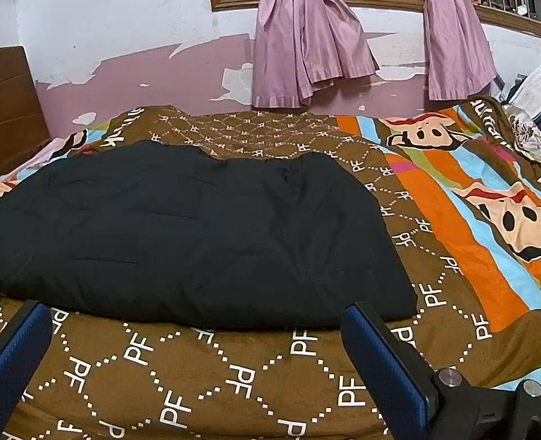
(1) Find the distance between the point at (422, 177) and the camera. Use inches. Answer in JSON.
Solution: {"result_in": 24.2}
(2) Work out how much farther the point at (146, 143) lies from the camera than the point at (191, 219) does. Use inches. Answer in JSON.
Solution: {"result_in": 5.6}
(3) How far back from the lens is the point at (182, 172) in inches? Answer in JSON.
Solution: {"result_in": 16.3}
